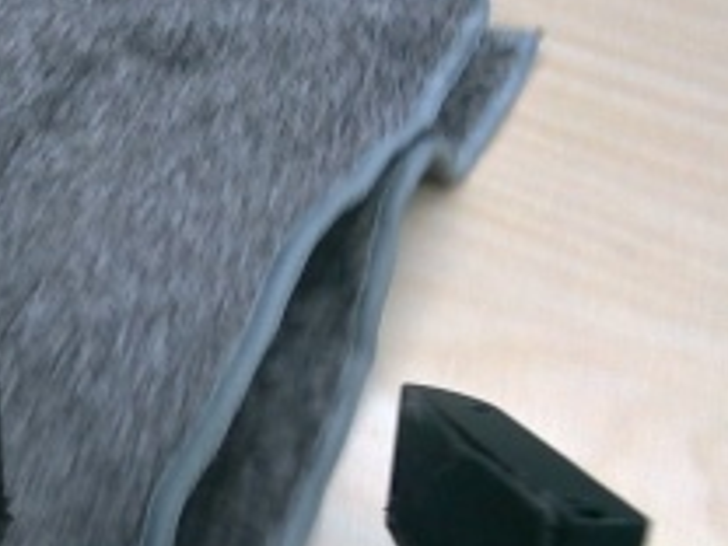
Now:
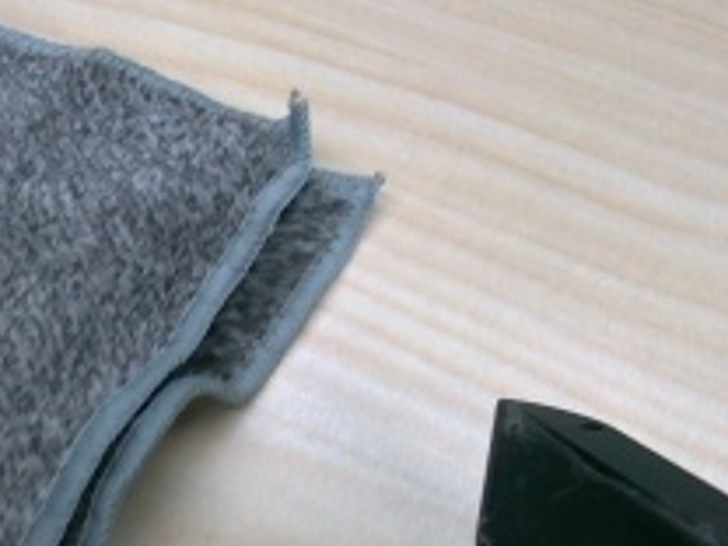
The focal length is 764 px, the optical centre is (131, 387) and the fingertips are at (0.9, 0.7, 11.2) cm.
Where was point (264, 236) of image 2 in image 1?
[468, 54]
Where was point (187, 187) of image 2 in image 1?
[409, 13]
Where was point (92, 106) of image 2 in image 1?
out of view
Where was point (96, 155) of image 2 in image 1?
out of view
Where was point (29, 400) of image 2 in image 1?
[309, 154]
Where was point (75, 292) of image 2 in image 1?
[331, 83]
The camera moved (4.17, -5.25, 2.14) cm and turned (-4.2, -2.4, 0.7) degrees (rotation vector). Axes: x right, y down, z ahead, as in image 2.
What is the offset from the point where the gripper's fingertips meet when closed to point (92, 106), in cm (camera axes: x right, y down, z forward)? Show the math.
Same point in image 1: out of view, so can't triangulate
Estimated depth ≈ 17.2 cm
Right of the camera = (x - centre x) · depth / focal length = (92 - 131) · 17.2 / 764 = -0.9 cm
Down from the camera = (y - centre y) · depth / focal length = (106 - 387) · 17.2 / 764 = -6.3 cm
From the fingertips = (right, down, depth) - fingertips = (-0.9, -6.3, 17.2) - (0.9, 0.7, 11.2) = (-1.8, -7.0, 6.0) cm
Would closing now pinch that exact spot? no
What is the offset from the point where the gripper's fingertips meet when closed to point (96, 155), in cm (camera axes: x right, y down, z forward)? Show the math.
Same point in image 1: out of view, so can't triangulate
Estimated depth ≈ 16.8 cm
Right of the camera = (x - centre x) · depth / focal length = (96 - 131) · 16.8 / 764 = -0.8 cm
Down from the camera = (y - centre y) · depth / focal length = (155 - 387) · 16.8 / 764 = -5.1 cm
From the fingertips = (right, down, depth) - fingertips = (-0.8, -5.1, 16.8) - (0.9, 0.7, 11.2) = (-1.7, -5.8, 5.6) cm
Would closing now pinch that exact spot? no
